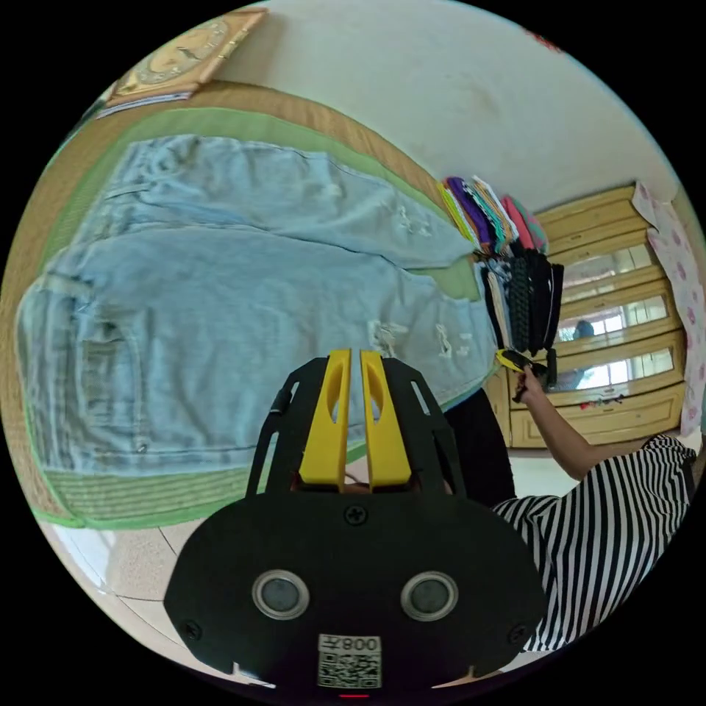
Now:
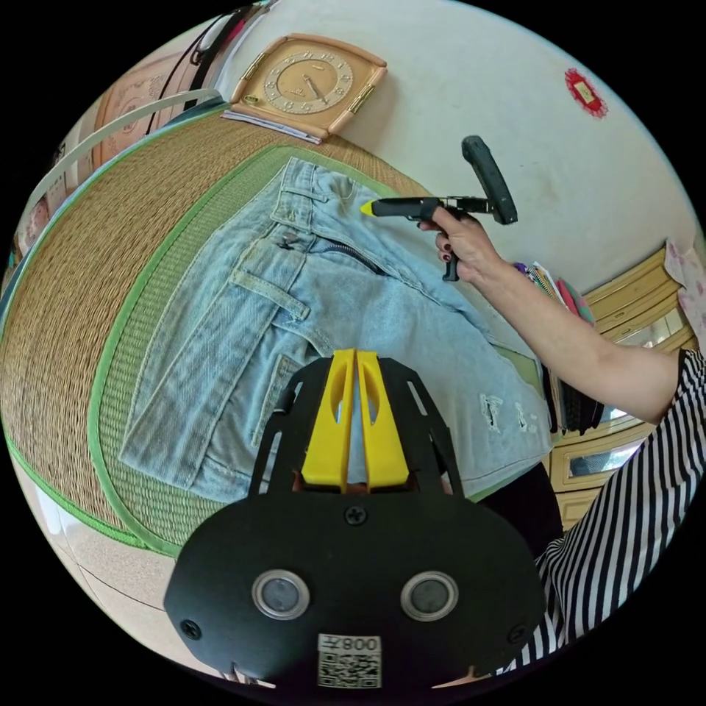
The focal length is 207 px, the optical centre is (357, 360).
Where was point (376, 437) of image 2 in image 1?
moved
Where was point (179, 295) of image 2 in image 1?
out of view
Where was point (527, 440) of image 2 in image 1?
[459, 368]
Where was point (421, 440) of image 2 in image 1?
on the gripper
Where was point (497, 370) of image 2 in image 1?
[404, 290]
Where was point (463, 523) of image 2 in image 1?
on the gripper
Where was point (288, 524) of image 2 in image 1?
on the gripper
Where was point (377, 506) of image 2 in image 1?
on the gripper
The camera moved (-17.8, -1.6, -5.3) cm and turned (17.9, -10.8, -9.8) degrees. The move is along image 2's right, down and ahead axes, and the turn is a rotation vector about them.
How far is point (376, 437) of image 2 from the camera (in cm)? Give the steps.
In image 1: it moved, so can't triangulate
Estimated depth ≈ 7.4 cm
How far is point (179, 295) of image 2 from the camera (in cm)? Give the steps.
In image 1: out of view, so can't triangulate
Estimated depth ≈ 16.5 cm
